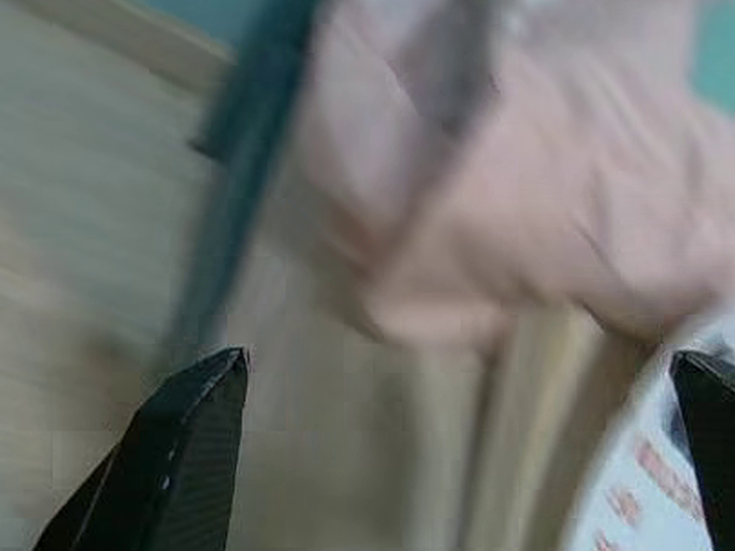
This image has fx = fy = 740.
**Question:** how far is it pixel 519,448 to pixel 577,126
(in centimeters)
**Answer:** 8.3 cm.

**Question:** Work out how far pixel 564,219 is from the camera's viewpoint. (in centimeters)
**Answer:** 17.6 cm.

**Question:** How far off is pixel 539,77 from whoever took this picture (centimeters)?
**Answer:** 19.2 cm.

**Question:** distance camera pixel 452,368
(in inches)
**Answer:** 8.2 in.

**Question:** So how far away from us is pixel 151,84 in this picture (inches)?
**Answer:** 31.1 in.

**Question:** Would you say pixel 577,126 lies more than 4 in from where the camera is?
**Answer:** Yes.

